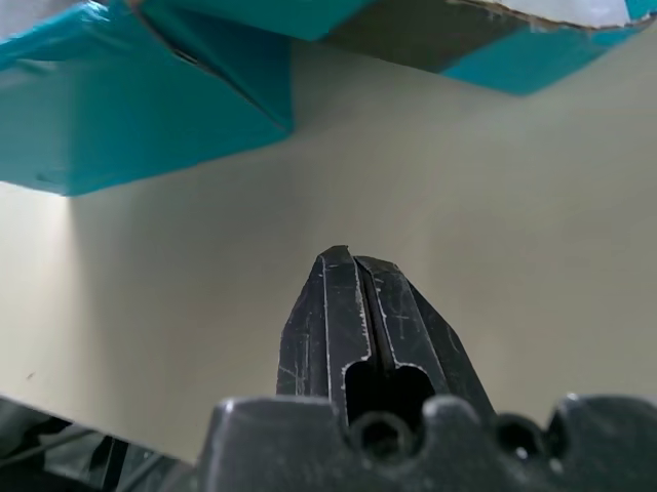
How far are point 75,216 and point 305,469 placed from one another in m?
0.215

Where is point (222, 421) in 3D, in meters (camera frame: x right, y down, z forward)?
(-0.012, 0.020, 0.046)

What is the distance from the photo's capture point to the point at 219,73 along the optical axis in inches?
4.31

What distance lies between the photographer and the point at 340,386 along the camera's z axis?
56 millimetres

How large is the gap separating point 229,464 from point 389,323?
0.034 metres

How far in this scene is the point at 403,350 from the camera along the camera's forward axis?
0.062 metres

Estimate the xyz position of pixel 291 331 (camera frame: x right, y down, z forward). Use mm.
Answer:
(-6, 15, 69)

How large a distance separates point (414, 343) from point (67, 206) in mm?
215

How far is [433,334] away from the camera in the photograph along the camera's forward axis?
66mm

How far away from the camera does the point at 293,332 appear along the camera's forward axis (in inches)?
2.70

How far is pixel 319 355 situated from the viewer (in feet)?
0.201

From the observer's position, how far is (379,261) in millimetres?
81

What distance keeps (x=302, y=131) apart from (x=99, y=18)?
0.076m

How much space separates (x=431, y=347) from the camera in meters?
0.064

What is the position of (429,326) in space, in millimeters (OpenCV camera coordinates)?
(17, 13, 68)

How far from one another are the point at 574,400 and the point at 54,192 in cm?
23.1

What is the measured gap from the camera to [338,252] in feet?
0.269
